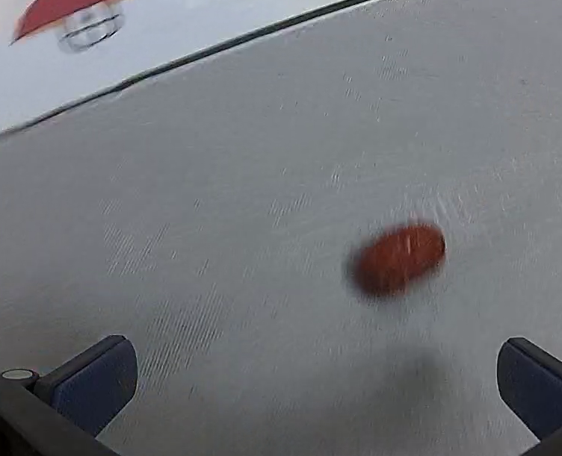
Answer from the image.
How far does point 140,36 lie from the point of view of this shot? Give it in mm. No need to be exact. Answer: around 254 millimetres
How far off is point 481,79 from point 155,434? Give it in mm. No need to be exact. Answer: around 200 millimetres
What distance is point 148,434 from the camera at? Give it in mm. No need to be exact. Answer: around 174 millimetres
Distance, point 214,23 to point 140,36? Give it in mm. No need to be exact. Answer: around 37 millimetres
